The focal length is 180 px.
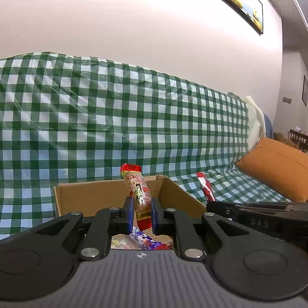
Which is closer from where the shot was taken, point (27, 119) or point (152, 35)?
point (27, 119)

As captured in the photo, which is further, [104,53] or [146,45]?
[146,45]

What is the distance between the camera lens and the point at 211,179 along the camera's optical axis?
799mm

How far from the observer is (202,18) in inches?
32.28

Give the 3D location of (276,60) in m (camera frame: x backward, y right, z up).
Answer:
(-1.420, 1.400, 1.050)

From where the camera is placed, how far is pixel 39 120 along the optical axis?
443 mm

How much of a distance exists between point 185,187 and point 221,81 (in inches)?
30.67

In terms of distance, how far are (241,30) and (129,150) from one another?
4.306ft

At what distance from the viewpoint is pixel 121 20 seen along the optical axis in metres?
0.63

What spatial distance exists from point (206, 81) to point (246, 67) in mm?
525

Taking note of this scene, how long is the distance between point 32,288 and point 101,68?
2.023 feet

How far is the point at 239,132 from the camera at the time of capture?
100.8 centimetres

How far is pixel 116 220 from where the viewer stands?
9.3 cm

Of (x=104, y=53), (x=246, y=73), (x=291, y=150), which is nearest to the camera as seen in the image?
(x=104, y=53)

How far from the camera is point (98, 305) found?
3.2cm

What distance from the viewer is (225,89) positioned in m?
1.09

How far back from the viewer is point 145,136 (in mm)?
657

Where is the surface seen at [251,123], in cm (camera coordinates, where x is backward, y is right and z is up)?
(-110.6, 69.7, 21.7)

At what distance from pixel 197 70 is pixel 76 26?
686 millimetres

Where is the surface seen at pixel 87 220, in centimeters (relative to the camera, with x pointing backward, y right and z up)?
(-8.8, -3.7, -3.7)

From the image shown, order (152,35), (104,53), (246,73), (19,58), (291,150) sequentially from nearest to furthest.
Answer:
1. (19,58)
2. (104,53)
3. (152,35)
4. (291,150)
5. (246,73)

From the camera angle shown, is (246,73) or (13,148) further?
(246,73)

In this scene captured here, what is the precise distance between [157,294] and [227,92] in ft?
4.18
